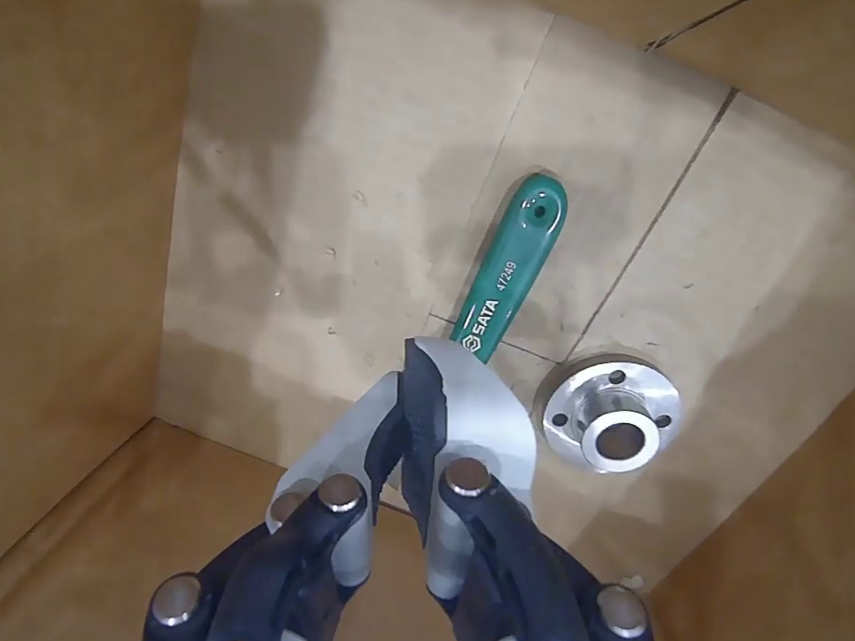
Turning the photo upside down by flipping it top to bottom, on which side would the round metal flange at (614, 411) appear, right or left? right
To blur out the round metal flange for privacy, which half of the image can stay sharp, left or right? left
